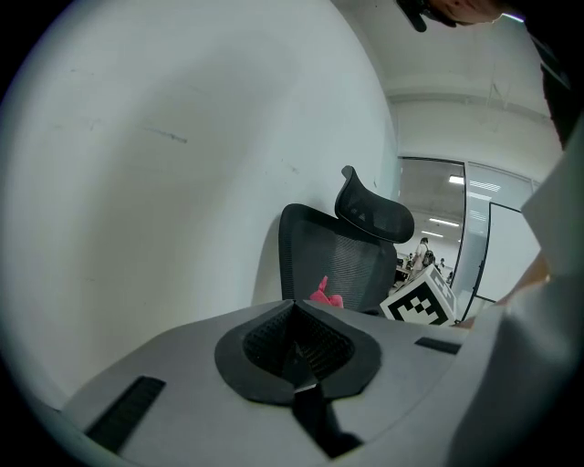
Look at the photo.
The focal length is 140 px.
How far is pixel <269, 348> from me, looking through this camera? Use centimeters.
6.8 cm
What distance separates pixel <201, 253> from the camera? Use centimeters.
23.6 cm
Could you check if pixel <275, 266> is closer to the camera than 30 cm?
no
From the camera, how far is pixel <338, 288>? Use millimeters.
391 mm
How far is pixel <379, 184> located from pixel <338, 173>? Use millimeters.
681 mm
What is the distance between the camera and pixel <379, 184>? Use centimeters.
95.4 cm
